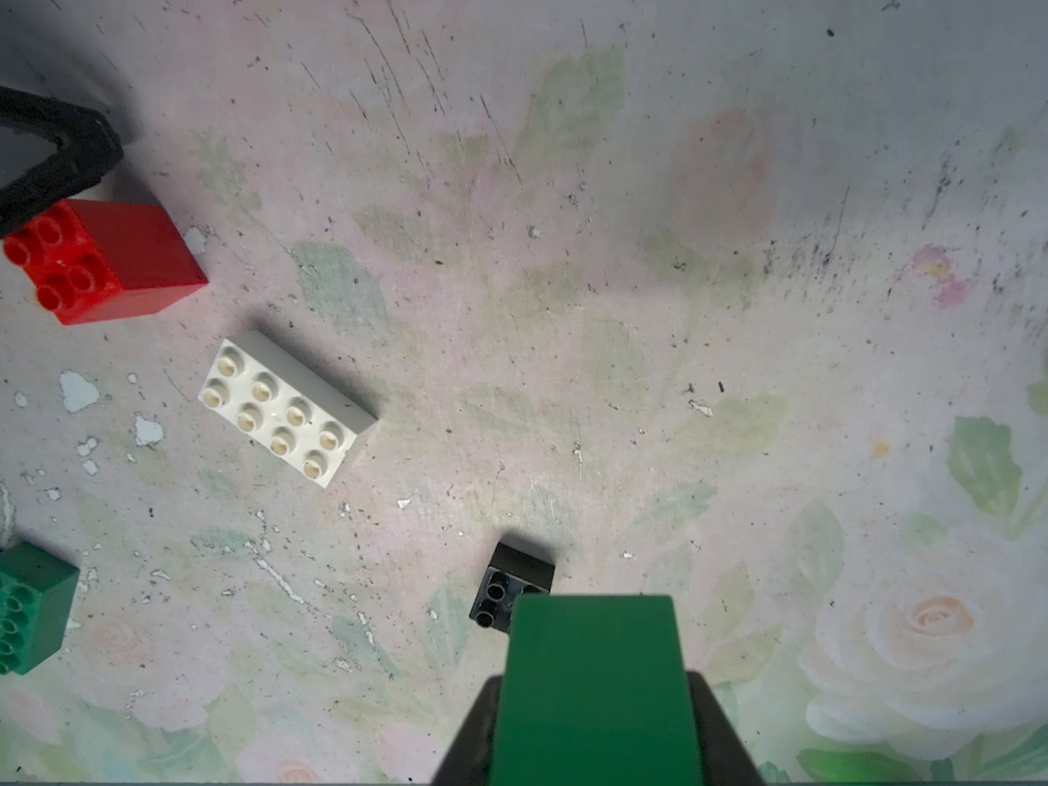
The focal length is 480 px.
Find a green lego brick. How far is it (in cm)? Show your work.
Pixel: (593, 734)
Edges: (497, 712), (692, 712)
Apparent size = 692 - 497 = 195 px
Real size ≈ 3.0 cm
Depth = focal length * real size / apparent size = 480 * 3.0 / 195 = 7.4 cm
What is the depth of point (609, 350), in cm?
20.6
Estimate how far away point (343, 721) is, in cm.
28.5
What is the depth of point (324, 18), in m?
0.177
